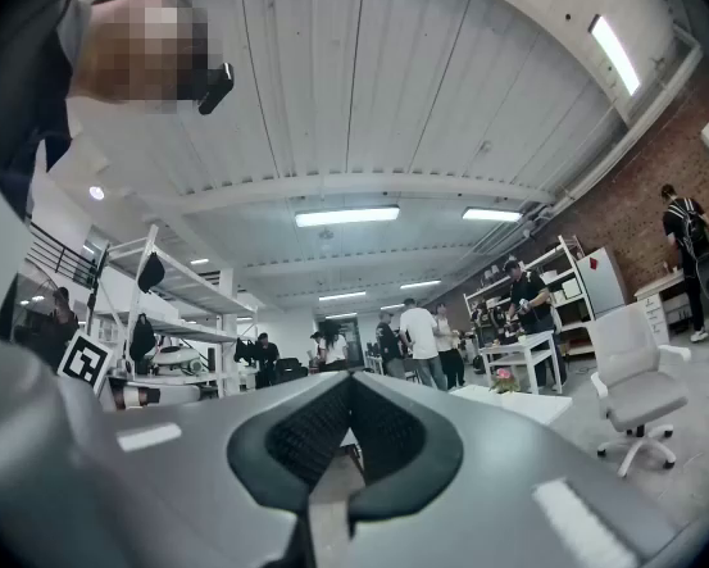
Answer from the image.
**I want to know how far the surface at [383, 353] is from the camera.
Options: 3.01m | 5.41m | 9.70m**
3.01m

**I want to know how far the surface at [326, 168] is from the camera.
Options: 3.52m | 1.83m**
1.83m

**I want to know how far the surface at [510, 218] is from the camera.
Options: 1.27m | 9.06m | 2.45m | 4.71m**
2.45m

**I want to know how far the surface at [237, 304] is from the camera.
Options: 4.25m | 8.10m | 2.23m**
2.23m

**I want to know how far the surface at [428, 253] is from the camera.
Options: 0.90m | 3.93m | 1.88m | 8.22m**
3.93m

